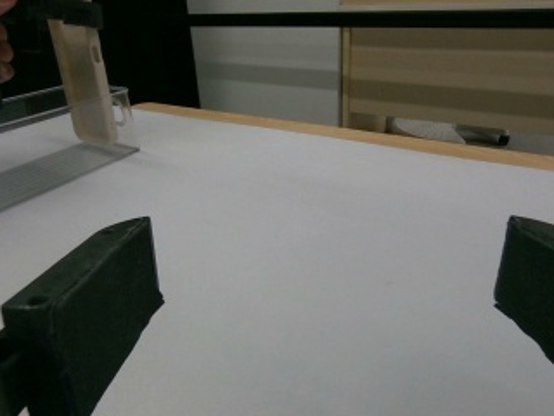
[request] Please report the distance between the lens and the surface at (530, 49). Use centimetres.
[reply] I'd say 113.8 centimetres.
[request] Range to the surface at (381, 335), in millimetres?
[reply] It's about 202 millimetres away.
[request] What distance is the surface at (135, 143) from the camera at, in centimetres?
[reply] About 46.2 centimetres from the camera.
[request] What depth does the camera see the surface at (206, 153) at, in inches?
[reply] It's 17.5 inches away.
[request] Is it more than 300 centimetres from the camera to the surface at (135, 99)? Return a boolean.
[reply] false
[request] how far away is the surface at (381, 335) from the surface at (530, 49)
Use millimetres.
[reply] 1322 millimetres or so.
